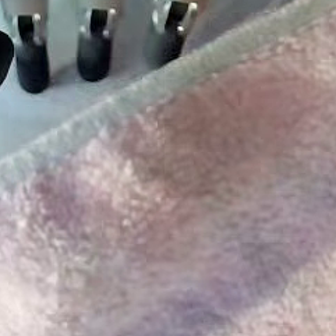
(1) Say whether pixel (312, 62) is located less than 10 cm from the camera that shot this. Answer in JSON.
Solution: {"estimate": false}
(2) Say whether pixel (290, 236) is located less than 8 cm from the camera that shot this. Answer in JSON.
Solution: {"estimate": false}
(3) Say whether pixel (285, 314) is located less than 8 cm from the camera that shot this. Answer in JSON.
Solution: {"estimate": false}
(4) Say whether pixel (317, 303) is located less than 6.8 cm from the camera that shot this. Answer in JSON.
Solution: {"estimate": false}
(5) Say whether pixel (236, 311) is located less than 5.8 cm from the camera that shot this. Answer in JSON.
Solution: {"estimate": false}
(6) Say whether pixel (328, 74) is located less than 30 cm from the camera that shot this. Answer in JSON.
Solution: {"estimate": true}
